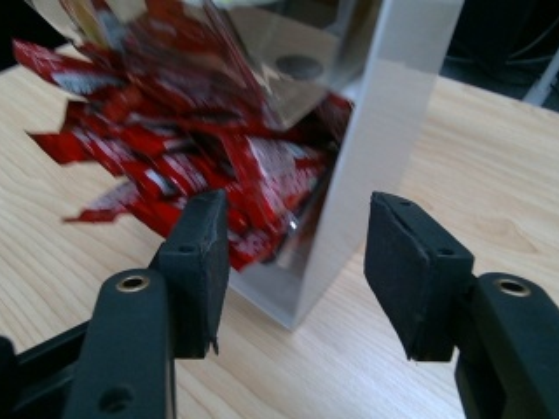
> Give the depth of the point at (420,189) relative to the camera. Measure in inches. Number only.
10.9
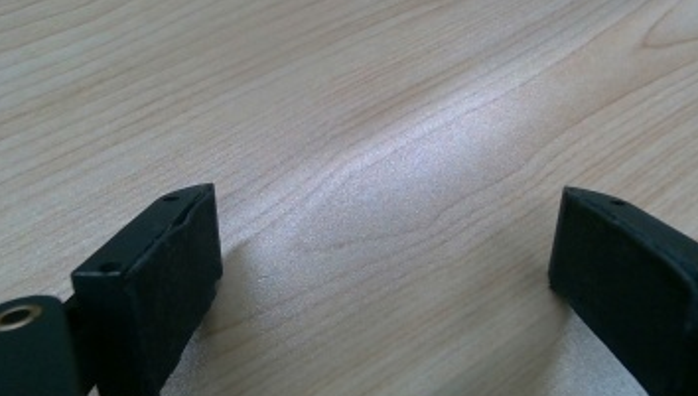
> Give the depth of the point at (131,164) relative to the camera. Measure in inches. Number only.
4.6
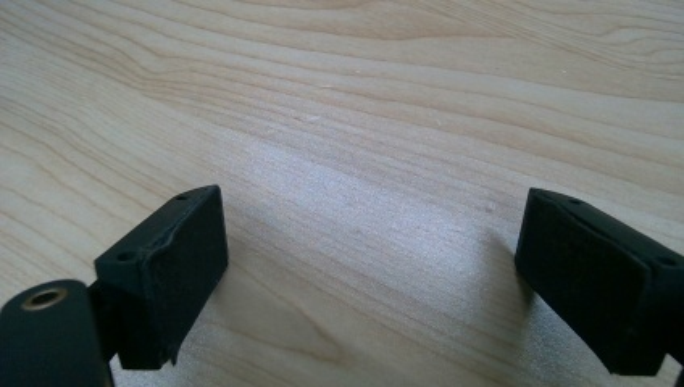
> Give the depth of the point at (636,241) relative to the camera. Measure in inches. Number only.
2.5
